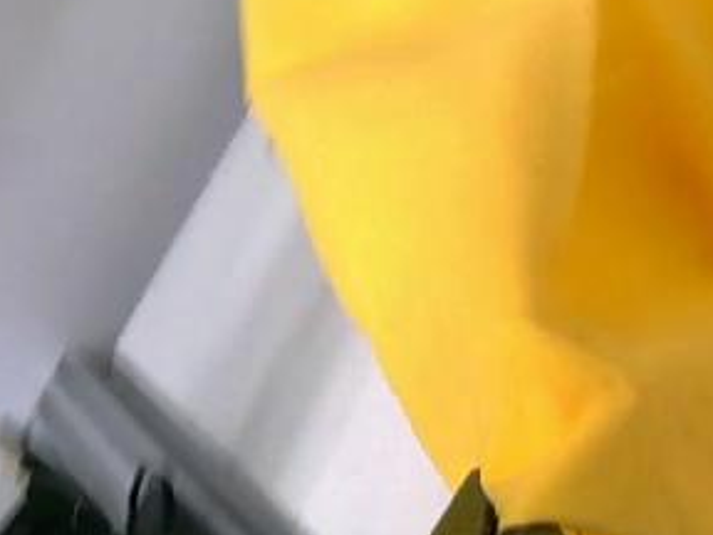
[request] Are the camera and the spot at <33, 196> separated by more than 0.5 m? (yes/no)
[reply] yes
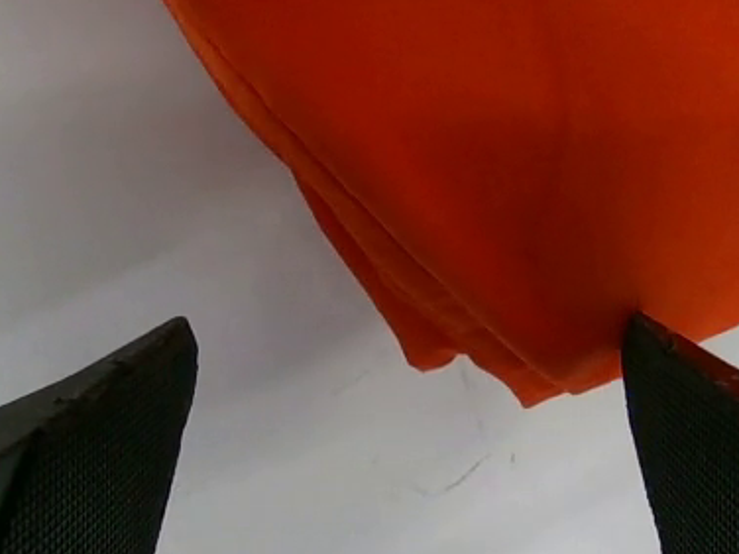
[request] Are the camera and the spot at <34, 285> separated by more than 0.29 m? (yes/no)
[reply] no
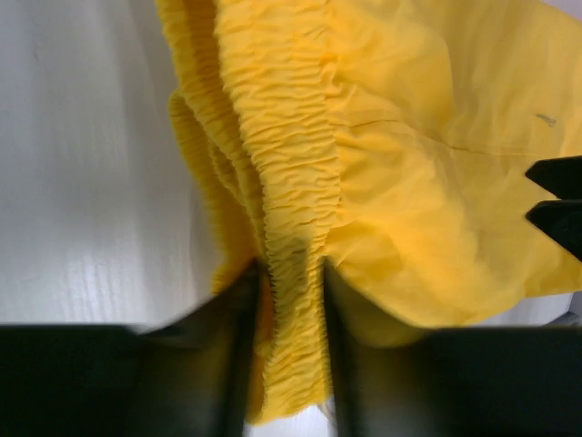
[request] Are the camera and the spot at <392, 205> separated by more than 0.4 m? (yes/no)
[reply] no
